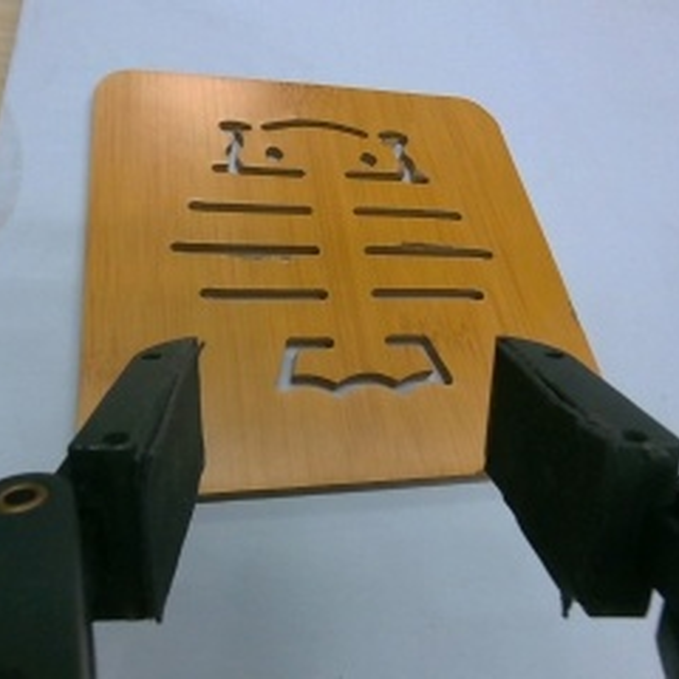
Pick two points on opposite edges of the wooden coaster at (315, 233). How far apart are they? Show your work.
Physical size ≈ 14.0 cm
Edge pixels: (85, 278), (571, 303)
Apparent size = √((571 - 85)² + (303 - 278)²) = 487 px
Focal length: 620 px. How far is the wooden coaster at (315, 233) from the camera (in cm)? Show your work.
Depth = focal length × physical size / apparent size = 620 × 14.0 / 487 = 17.8 cm
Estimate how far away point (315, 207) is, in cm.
18.6
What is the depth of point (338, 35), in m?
0.24
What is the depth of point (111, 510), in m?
0.07
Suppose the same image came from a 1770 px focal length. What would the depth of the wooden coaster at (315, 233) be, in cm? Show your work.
Depth = focal length × physical size / apparent size = 1770 × 14.0 / 487 = 50.9 cm
